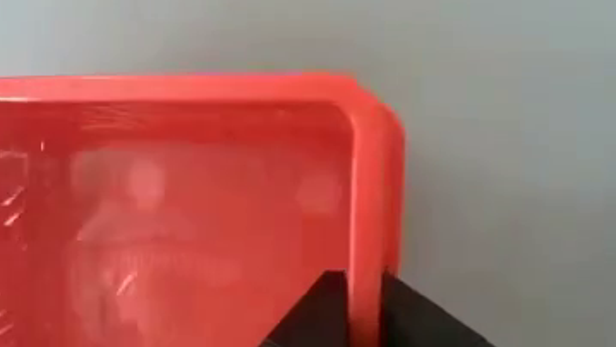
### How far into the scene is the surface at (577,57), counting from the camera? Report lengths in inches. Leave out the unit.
6.4

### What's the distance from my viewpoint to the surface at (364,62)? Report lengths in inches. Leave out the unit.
6.9

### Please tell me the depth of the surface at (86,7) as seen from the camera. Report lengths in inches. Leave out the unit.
7.5

